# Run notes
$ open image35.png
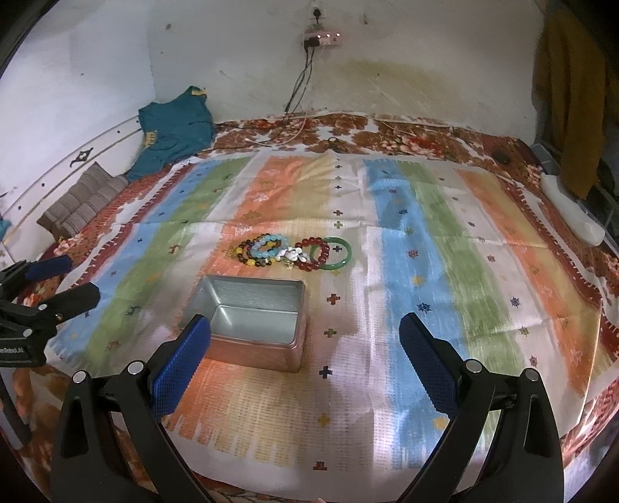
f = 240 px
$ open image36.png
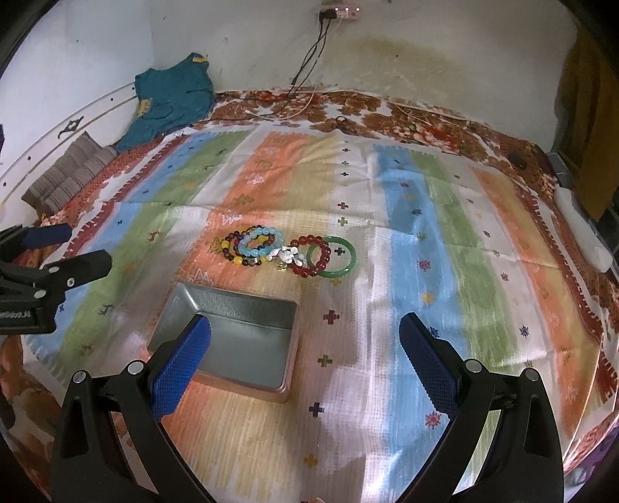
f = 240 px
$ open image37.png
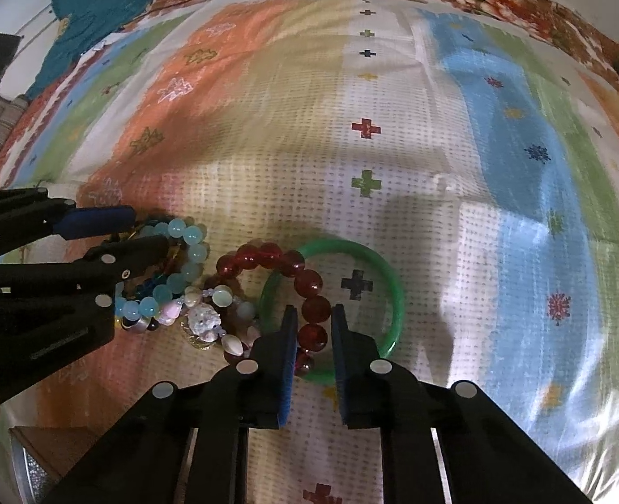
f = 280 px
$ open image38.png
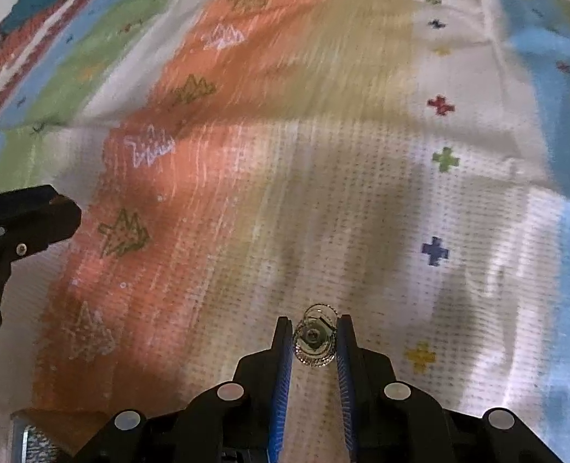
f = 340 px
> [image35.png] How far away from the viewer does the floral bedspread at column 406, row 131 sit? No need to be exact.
Depth: 84 centimetres.
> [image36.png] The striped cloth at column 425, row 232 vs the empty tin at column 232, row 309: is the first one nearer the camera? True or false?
false
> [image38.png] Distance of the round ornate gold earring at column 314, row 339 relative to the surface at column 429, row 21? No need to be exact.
It comes to 29 centimetres.
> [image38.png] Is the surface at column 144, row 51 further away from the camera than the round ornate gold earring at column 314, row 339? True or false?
true
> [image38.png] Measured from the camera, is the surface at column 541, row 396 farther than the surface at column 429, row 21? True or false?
false
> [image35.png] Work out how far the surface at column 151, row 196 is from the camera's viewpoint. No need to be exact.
Roughly 63 centimetres from the viewpoint.
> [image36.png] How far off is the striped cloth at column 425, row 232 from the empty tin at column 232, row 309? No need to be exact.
My estimate is 34 centimetres.
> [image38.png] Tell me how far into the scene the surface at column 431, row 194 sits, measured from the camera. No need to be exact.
That's 18 centimetres.
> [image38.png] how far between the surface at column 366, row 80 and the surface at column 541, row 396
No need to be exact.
Around 23 centimetres.
